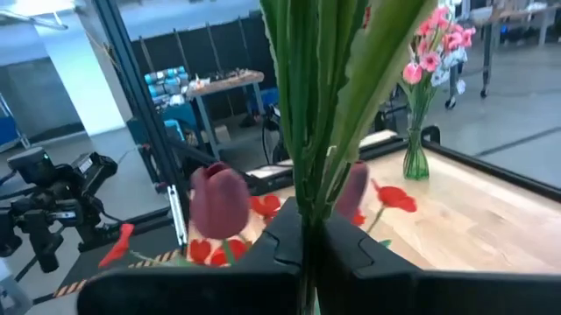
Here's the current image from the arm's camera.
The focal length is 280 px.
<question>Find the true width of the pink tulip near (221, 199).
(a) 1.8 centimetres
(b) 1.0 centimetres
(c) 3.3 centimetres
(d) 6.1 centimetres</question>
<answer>(c) 3.3 centimetres</answer>
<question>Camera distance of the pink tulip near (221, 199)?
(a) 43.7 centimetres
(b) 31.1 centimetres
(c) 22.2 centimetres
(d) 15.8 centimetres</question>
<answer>(d) 15.8 centimetres</answer>
